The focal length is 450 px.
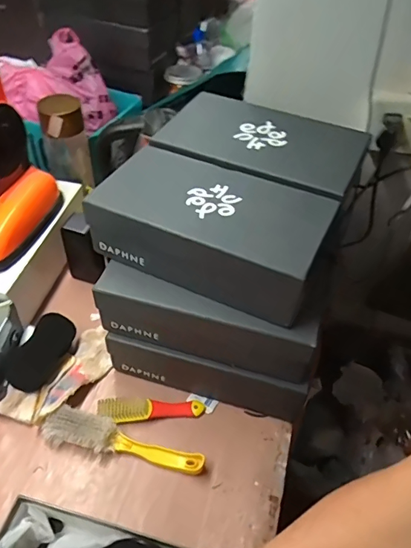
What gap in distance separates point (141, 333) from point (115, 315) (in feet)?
0.152

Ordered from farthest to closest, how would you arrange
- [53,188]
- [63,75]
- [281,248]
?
1. [63,75]
2. [53,188]
3. [281,248]

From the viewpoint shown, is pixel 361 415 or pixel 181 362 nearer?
pixel 181 362

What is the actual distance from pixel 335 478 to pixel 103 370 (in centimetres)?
55.3

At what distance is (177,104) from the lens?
0.907 m

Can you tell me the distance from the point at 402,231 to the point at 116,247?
0.517 meters

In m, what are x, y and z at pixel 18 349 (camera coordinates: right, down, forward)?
(-0.297, 0.120, 0.710)

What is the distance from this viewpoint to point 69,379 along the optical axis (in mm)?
690

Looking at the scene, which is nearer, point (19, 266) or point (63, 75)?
point (19, 266)

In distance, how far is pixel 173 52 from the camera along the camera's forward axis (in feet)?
3.674

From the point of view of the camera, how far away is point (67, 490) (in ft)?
1.984

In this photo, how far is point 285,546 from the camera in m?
0.389

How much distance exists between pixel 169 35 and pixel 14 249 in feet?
2.178

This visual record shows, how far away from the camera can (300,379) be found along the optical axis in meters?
0.603

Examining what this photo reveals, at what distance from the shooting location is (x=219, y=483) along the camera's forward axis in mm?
615

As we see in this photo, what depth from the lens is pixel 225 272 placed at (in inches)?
21.56

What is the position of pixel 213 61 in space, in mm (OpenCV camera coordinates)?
(20, -527, 1133)

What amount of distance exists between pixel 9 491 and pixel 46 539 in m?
0.109

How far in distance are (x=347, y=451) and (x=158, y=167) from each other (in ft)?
2.534

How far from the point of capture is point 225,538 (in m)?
0.574

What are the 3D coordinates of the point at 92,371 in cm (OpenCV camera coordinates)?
(-17.7, 15.3, 70.4)

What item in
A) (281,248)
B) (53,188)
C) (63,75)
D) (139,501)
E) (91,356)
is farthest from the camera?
(63,75)

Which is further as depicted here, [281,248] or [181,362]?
[181,362]
